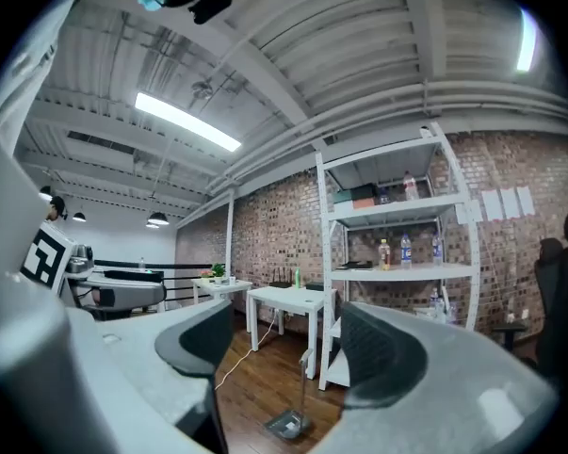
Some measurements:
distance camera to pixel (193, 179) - 8.8 ft
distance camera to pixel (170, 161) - 7.0 ft
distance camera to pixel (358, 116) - 3.8 ft
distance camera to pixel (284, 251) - 6.2 ft
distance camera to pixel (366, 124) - 4.6 ft
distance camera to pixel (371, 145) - 4.5 ft
